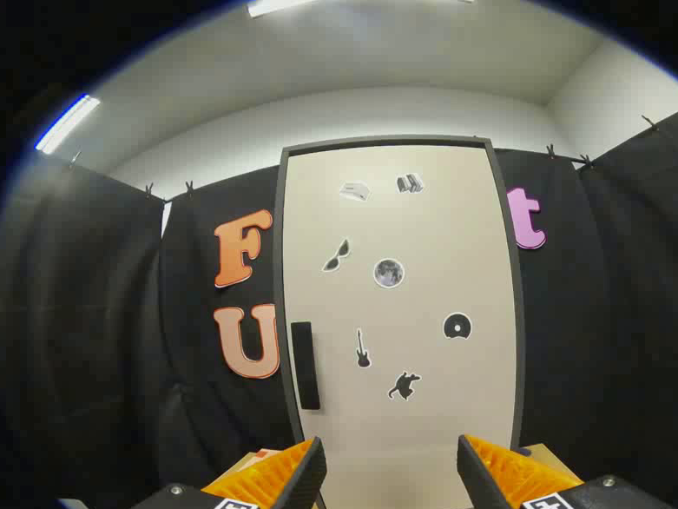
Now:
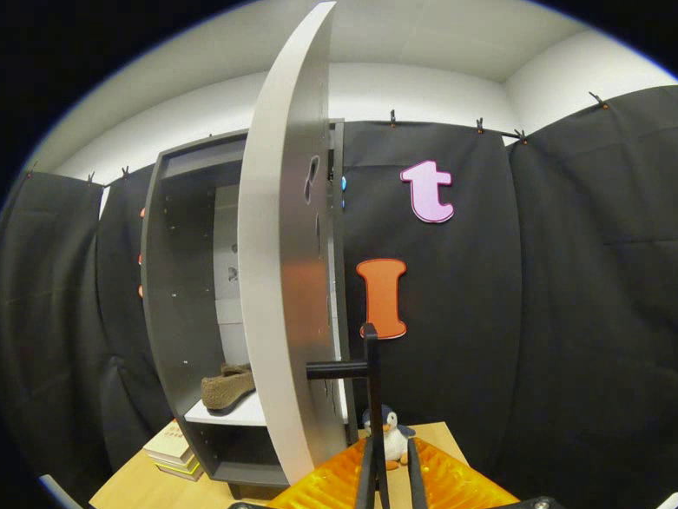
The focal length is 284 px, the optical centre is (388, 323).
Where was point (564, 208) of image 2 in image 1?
[638, 229]
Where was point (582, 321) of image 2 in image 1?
[662, 333]
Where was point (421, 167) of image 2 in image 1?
[512, 194]
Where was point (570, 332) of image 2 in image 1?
[654, 344]
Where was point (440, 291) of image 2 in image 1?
[541, 313]
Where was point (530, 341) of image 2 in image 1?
[620, 357]
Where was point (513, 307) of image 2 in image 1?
[603, 325]
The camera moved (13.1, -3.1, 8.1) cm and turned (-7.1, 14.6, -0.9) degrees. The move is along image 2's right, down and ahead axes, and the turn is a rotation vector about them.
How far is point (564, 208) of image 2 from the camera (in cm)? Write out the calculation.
In image 1: (638, 229)
Lens distortion: too large to triangulate
Estimated depth ≈ 73.4 cm
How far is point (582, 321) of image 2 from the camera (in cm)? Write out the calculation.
In image 1: (662, 333)
Lens distortion: too large to triangulate
Estimated depth ≈ 73.7 cm
